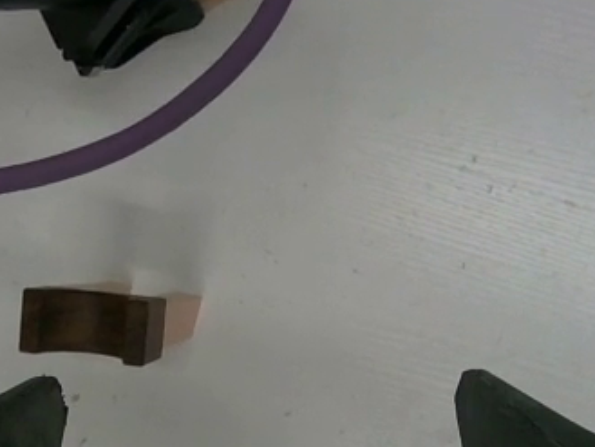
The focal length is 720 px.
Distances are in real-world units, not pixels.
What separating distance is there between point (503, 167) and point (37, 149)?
0.271m

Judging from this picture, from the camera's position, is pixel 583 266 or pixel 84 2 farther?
pixel 583 266

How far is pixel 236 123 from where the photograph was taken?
0.418 m

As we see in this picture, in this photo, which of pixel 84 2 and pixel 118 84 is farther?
pixel 118 84

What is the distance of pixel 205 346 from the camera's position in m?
0.413

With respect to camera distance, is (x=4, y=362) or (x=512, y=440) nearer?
(x=512, y=440)

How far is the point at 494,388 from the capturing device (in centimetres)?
12.7

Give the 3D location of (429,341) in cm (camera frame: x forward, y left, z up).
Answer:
(39.9, -7.4, -6.6)

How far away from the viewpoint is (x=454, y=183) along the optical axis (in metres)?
0.402

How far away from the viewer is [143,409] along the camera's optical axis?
0.415 m

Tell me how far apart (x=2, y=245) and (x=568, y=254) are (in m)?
0.329

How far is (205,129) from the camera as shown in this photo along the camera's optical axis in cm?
42.0

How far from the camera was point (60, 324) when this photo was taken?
326 mm

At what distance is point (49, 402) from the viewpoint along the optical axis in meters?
0.136

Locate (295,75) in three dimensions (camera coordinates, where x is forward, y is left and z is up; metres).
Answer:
(0.416, 0.001, 0.083)

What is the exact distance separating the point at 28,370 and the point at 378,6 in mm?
296

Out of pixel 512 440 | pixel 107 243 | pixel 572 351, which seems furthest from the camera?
pixel 107 243

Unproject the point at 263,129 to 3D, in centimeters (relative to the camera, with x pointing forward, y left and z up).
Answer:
(41.6, 2.0, 5.3)

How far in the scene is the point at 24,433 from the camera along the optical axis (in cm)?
12.3

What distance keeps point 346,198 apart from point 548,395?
157 millimetres

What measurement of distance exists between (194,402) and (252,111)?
0.172 meters

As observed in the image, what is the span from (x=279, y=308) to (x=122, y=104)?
151 millimetres

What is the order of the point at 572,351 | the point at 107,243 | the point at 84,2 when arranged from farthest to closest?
the point at 107,243 > the point at 572,351 > the point at 84,2
